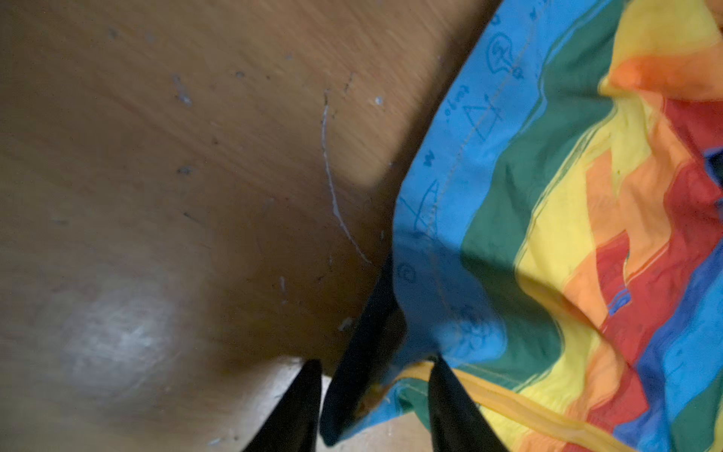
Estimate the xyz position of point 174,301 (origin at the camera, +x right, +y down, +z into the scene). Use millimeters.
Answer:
(-67, 22, 85)

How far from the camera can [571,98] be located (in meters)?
0.137

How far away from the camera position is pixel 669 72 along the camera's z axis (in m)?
0.159

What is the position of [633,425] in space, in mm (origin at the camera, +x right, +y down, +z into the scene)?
(225, 157, 217)

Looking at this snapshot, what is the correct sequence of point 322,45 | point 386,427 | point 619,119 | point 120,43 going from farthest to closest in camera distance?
point 619,119 → point 386,427 → point 322,45 → point 120,43

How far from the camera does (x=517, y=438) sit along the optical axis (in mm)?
145

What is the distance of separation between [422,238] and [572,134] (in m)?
0.103

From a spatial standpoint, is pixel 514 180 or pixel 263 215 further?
pixel 514 180

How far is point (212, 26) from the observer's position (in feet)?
0.273

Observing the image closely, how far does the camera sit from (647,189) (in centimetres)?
18.4

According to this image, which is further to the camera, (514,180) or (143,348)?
(514,180)

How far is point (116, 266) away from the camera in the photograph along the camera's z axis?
7.8cm

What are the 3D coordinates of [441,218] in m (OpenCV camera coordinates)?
(0.032, -0.005, 0.118)

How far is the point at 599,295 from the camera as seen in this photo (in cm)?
17.7

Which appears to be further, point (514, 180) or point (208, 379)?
point (514, 180)

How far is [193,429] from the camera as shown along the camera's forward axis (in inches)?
3.58

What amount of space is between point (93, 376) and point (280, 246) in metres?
0.065

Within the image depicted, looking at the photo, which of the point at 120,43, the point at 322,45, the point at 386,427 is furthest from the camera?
the point at 386,427

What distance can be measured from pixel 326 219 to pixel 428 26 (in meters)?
0.097

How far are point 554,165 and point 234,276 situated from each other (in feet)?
0.539

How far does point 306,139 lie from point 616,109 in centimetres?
18.0

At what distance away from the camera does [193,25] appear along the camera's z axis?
0.266ft

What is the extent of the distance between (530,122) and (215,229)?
0.493 ft
